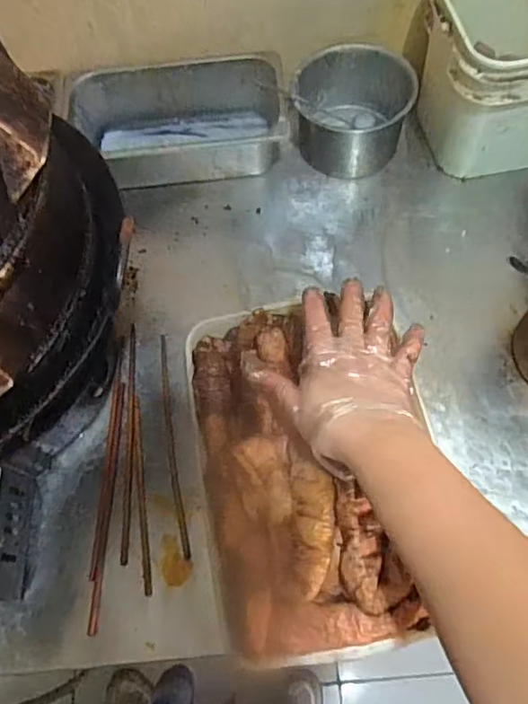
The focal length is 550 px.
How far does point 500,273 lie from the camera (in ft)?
2.39

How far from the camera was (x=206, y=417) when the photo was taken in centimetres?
57.0

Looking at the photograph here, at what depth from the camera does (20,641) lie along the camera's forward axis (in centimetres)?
58.7

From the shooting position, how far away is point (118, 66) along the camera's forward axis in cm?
79.8

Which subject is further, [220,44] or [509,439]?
[220,44]

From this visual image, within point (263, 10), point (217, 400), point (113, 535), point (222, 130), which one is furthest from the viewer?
point (222, 130)

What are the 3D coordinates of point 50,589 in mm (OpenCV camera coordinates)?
(-239, 266, 616)

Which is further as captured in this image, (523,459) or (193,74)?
(193,74)

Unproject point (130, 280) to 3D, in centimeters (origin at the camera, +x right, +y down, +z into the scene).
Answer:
(-18.7, -10.0, 77.2)

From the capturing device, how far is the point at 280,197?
2.651ft

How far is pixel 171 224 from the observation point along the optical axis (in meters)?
0.81

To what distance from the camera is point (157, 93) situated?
83.4 cm

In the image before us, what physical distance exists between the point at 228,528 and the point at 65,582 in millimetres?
231

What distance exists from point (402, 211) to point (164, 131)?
397 millimetres

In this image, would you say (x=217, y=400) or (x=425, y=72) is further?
(x=425, y=72)

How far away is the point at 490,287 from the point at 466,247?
0.07m

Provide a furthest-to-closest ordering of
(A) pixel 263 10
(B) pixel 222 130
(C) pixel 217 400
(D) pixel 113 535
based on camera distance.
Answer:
(B) pixel 222 130 > (A) pixel 263 10 > (D) pixel 113 535 > (C) pixel 217 400

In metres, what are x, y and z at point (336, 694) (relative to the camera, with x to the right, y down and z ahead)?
(0.156, 0.737, 1.183)

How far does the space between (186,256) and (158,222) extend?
7.3 cm

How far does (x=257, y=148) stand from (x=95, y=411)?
0.44 meters

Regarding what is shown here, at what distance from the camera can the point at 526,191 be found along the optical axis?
31.69 inches

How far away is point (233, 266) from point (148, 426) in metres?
0.25

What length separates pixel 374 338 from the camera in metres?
0.50
